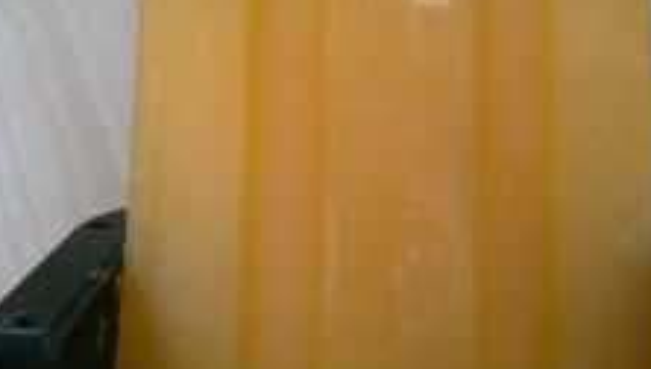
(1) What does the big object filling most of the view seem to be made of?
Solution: It seems to be made of a smooth, slightly shiny material such as plastic or wax.
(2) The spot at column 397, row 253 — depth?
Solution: 7.7 cm or so.
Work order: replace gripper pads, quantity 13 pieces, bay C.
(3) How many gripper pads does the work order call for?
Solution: The work order calls for 13 pieces.
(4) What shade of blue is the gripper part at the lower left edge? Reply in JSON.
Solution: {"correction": "The part at the lower left edge is not blue", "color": "black"}
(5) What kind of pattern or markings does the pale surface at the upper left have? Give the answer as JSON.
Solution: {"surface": "pale surface at the upper left", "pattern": "faint streaks resembling wood grain"}
